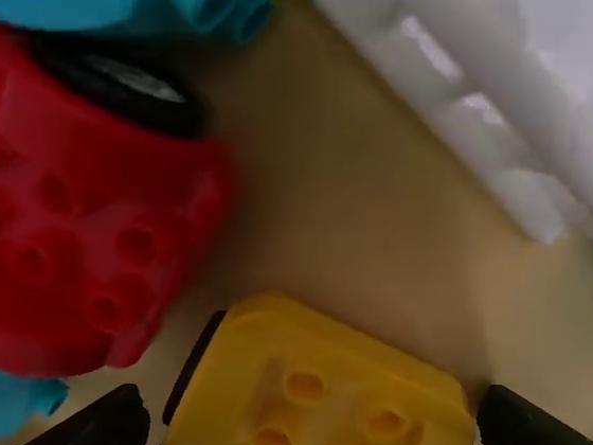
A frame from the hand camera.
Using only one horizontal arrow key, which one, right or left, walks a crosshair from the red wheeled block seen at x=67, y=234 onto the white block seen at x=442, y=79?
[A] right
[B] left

A

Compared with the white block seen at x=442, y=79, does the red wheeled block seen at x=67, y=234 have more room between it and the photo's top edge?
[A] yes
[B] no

A

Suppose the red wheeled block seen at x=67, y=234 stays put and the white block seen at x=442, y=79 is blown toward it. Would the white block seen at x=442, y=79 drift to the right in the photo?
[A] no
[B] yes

A

